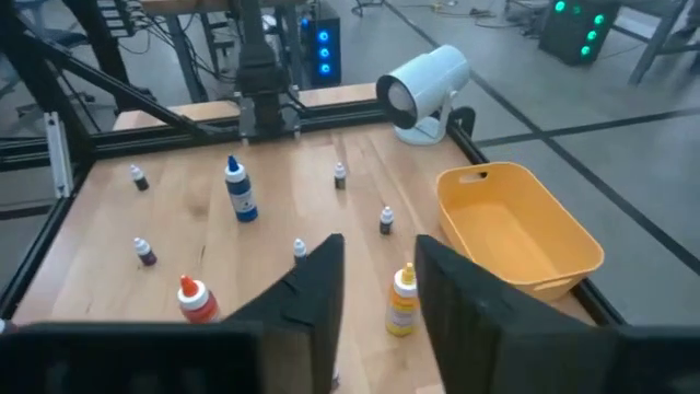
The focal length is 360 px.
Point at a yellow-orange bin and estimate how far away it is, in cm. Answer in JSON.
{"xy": [511, 229], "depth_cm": 53.8}
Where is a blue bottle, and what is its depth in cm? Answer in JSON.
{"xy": [236, 176], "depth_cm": 51.0}
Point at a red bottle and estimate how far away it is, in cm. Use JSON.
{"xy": [198, 304], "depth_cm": 36.0}
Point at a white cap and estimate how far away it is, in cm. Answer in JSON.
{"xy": [387, 213], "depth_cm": 52.0}
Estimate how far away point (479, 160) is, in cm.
65.1
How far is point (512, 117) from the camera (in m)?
2.42
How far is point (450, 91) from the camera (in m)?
0.65
